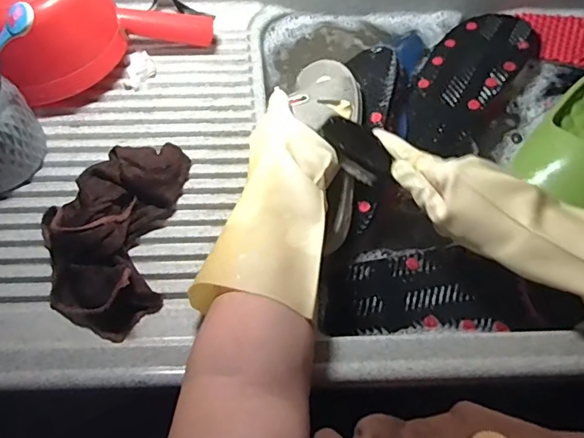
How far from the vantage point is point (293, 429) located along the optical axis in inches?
12.45

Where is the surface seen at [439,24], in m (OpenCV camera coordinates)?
(0.194, -0.261, 0.683)

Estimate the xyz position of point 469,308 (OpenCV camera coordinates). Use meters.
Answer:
(0.175, 0.088, 0.534)

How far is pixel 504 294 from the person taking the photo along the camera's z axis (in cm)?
53.8

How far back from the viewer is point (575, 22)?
68.0 cm

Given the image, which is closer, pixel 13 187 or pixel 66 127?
pixel 13 187

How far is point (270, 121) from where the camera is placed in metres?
0.503

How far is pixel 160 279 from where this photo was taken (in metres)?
0.446

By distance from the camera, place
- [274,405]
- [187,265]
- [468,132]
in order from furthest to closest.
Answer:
[468,132], [187,265], [274,405]

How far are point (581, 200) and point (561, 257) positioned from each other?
18.6 centimetres

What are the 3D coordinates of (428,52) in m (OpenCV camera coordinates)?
(0.174, -0.218, 0.662)

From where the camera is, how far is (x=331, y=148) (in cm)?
50.0

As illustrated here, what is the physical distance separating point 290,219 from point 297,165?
61mm

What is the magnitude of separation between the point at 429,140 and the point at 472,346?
0.259 meters

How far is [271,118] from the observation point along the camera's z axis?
511 millimetres

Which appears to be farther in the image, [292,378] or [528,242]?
[528,242]

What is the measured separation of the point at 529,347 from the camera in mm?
439

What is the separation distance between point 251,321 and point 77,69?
34.0 cm

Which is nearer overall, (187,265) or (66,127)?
(187,265)

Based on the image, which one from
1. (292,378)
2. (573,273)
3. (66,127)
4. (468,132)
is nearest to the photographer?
(292,378)

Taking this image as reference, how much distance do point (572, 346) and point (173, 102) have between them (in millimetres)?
439

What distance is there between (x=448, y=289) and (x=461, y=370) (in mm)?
130

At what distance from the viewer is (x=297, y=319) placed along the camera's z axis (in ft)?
1.220
